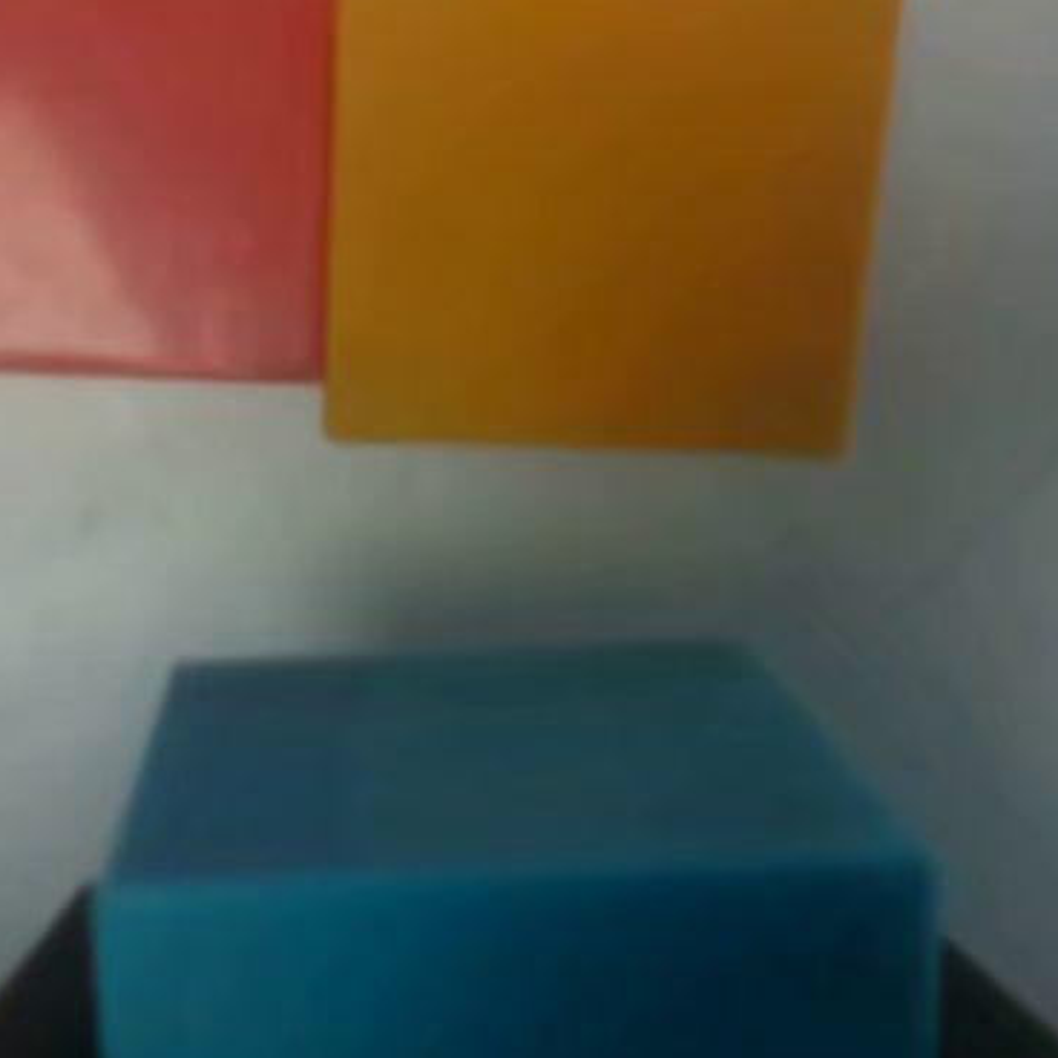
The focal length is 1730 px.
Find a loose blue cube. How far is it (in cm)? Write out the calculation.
Position in the image: (510, 964)
Opposite edges: (96, 925), (935, 925)
Span in the image = 935 - 96 = 839 px
True span ≈ 4.6 cm
Depth = focal length * true span / span in the image = 1730 * 4.6 / 839 = 9.5 cm
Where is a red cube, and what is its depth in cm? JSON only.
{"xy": [50, 99], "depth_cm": 12.8}
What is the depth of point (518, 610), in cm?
17.1
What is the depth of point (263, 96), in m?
0.128
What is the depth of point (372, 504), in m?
0.169
